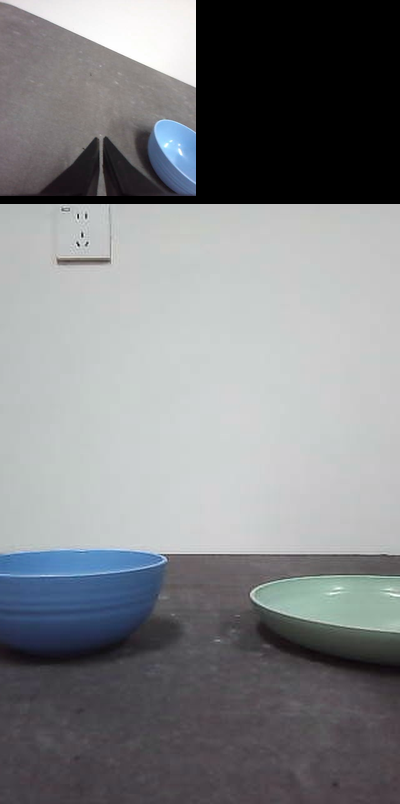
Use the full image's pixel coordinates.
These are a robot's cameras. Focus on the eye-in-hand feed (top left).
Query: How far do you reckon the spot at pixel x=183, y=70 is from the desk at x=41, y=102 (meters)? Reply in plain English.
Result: Measured point to point, the spot at pixel x=183, y=70 and the desk at x=41, y=102 are 0.657m apart.
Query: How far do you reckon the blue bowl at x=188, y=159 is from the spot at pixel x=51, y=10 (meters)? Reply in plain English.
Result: Measured point to point, the blue bowl at x=188, y=159 and the spot at pixel x=51, y=10 are 0.599m apart.
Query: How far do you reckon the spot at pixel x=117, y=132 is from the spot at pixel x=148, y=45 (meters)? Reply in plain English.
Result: Measured point to point, the spot at pixel x=117, y=132 and the spot at pixel x=148, y=45 are 0.484m apart.
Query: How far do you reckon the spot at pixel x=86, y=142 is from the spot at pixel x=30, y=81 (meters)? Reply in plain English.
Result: Measured point to point, the spot at pixel x=86, y=142 and the spot at pixel x=30, y=81 are 0.154m apart.
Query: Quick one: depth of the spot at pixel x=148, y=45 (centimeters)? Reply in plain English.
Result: The spot at pixel x=148, y=45 lies at roughly 70.8cm from the camera.
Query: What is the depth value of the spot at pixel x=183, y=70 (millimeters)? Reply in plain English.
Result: In camera coordinates, the spot at pixel x=183, y=70 has a depth of 773mm.
